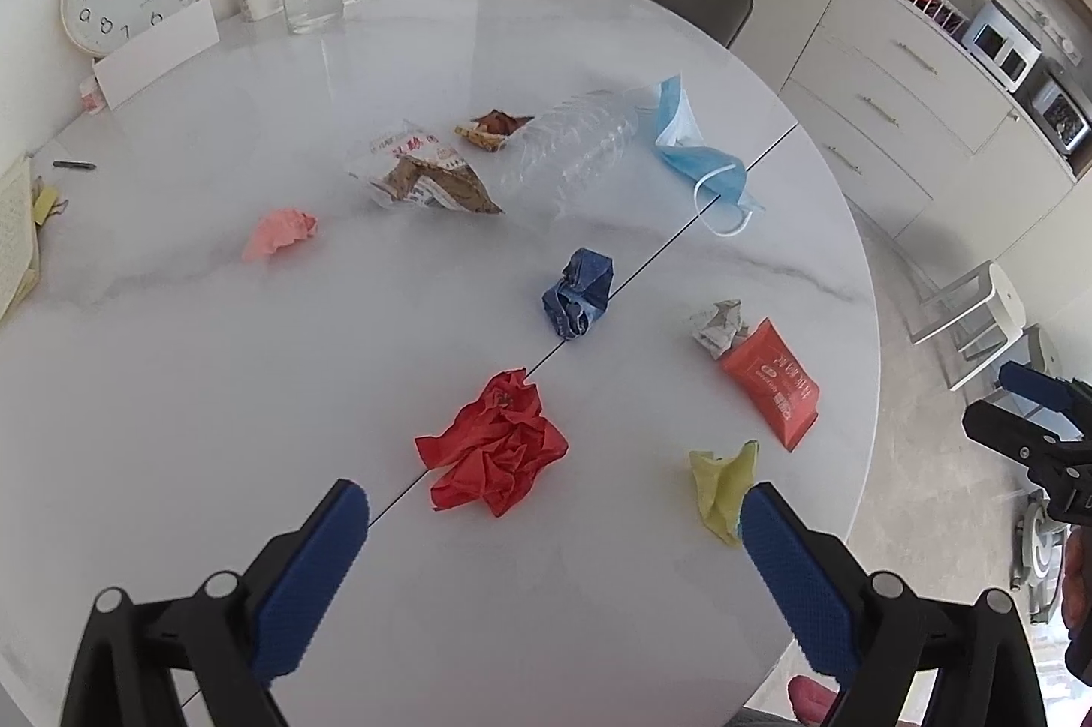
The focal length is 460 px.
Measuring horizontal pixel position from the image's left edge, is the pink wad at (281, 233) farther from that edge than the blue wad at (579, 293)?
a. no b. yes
a
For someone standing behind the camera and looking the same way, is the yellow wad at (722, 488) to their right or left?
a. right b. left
a
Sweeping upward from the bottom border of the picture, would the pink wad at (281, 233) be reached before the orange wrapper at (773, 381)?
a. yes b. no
b
